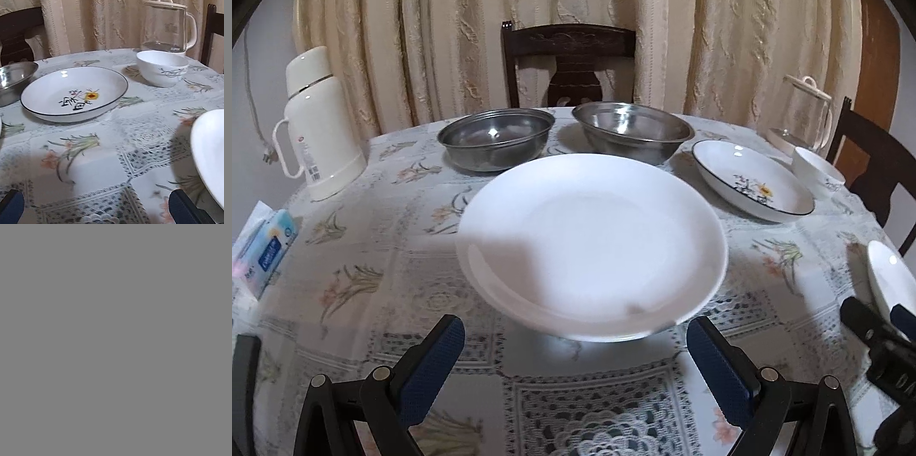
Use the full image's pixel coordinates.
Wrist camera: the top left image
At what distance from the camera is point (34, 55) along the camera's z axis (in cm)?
74.9

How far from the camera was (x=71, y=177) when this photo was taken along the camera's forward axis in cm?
17.6

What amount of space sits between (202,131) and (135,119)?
0.10m

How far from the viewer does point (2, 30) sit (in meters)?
0.60

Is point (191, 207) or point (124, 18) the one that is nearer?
point (191, 207)

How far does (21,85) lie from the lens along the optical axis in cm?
30.2

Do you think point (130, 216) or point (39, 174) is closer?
point (130, 216)

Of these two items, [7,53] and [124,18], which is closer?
[7,53]

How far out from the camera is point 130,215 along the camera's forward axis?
0.14m

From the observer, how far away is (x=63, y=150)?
0.690ft

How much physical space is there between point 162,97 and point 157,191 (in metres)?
0.20

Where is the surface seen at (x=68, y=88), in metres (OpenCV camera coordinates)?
(-0.085, -0.047, 0.336)

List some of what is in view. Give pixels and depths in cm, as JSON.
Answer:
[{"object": "white bowl", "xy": [162, 67], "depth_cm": 30.9}, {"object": "desk", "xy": [85, 164], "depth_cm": 19.1}]

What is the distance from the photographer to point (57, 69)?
453 millimetres

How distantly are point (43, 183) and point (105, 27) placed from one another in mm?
756

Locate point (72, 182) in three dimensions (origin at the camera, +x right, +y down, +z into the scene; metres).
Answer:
(-0.041, 0.073, 0.171)

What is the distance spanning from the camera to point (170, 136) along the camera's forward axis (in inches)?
9.07

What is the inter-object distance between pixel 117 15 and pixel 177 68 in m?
0.64
